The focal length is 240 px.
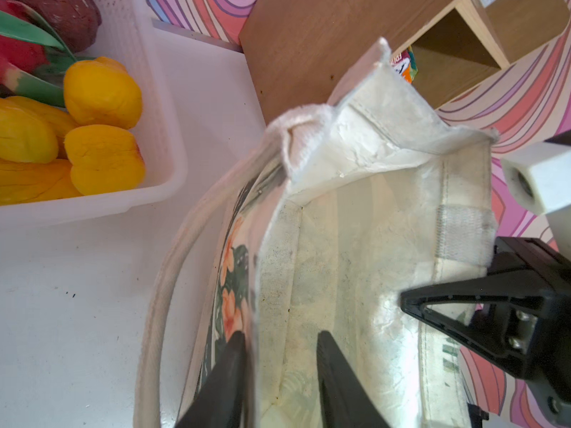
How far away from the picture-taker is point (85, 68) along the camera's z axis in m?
0.218

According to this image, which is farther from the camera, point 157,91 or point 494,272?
point 157,91

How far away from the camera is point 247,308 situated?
0.088 metres

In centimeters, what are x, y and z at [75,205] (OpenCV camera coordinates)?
(-16.3, -0.6, 18.3)

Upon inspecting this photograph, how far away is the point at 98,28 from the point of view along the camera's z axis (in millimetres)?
312

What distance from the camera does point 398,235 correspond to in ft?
0.664

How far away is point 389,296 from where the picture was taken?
198 millimetres

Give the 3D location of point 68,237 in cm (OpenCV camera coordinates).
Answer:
(-23.3, 2.4, 25.4)

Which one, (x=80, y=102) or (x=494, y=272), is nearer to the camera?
(x=494, y=272)

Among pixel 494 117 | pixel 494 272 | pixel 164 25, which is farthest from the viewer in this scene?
pixel 494 117

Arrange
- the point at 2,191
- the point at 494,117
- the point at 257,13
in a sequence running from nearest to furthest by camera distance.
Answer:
the point at 2,191 → the point at 257,13 → the point at 494,117

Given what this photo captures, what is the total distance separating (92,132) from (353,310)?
280mm

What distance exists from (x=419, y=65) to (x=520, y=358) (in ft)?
1.874

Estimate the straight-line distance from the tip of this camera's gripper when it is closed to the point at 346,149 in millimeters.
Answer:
136

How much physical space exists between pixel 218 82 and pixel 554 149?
453mm

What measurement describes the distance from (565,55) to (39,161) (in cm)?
82.5

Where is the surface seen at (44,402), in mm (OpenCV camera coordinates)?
(-218, 159, 215)

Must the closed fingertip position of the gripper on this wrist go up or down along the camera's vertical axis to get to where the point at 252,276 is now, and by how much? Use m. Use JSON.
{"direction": "up", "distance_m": 0.028}

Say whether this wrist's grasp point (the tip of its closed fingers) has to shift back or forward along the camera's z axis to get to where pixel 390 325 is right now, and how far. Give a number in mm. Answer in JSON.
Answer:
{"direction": "forward", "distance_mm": 100}

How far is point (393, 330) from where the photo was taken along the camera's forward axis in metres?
0.194

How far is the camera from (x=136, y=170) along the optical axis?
0.230 meters

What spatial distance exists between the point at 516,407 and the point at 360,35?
33.69 inches

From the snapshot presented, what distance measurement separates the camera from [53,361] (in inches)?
8.86

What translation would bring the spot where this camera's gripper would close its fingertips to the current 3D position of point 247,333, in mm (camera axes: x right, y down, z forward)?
(-12, -9, -8)

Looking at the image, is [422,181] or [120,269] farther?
[120,269]

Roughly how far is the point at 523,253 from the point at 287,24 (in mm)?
431

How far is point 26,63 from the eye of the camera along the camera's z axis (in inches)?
8.81
